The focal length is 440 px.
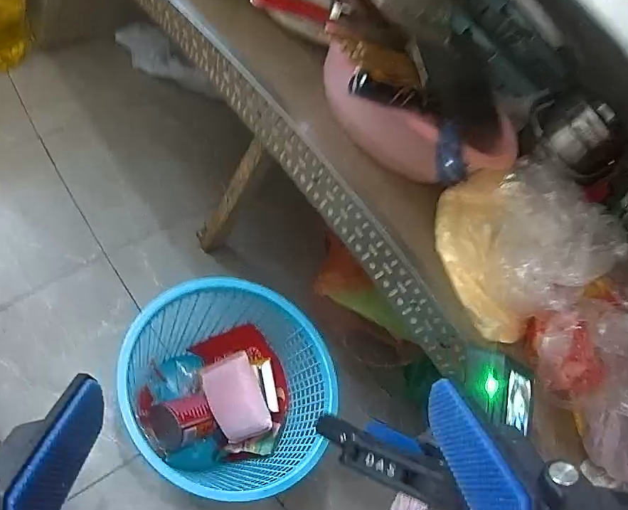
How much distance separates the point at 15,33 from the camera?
707mm

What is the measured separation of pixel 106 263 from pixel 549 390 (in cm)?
67.6

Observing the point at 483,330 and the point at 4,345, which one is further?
the point at 4,345

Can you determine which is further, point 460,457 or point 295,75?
point 295,75

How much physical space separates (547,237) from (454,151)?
0.15m

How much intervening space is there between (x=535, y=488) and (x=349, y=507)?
0.69 meters

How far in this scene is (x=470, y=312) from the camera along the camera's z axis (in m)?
0.45

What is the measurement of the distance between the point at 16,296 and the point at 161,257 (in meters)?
0.26

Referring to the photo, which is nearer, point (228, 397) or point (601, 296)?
point (601, 296)

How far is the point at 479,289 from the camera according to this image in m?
0.45

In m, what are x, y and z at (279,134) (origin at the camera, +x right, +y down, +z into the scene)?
(-0.039, -0.140, 0.493)

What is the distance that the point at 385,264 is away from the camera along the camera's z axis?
467 mm

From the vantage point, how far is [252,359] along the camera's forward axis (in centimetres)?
57.2

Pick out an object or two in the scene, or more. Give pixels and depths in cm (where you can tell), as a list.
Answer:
- blue mesh basket (311, 449)
- red can (183, 417): 54.2 cm
- pink pan (411, 129): 41.9 cm
- pink sponge (235, 399): 53.5 cm
- perforated metal shelf (262, 107): 49.3 cm

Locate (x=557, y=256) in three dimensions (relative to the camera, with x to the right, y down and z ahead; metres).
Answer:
(0.257, 0.000, 0.408)

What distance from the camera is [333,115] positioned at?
0.51m

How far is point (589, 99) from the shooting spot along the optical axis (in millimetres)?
553

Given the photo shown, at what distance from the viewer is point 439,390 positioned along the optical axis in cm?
10.8
